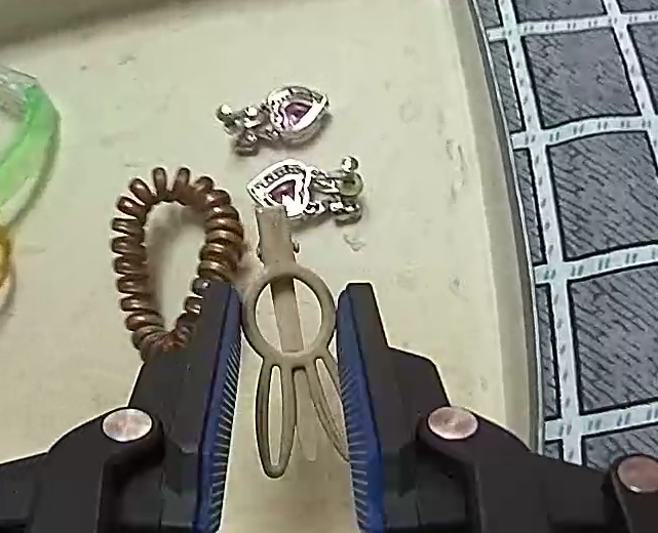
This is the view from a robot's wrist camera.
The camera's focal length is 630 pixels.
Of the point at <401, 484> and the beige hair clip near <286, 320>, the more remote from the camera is the beige hair clip near <286, 320>.
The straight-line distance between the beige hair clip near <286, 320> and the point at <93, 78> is 15.0 centimeters.
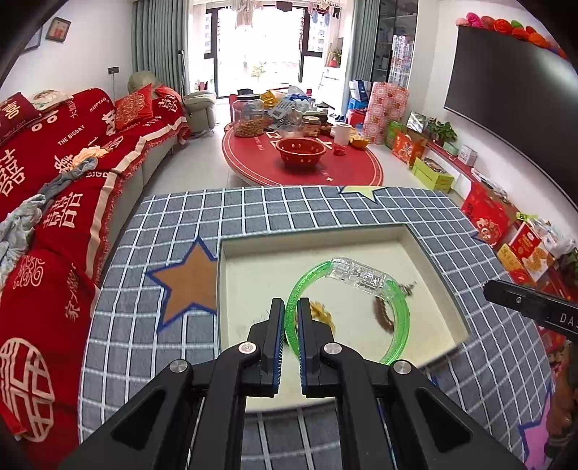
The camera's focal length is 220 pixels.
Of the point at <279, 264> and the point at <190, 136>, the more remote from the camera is the point at <190, 136>.
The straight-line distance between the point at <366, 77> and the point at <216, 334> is 361.1 centimeters.
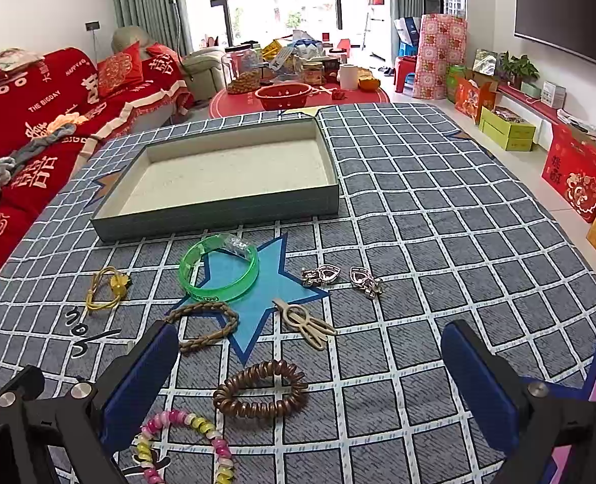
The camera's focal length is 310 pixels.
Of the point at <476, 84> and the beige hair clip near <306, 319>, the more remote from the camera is the point at <476, 84>.
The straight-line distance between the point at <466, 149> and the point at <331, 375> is 40.3 centimeters.
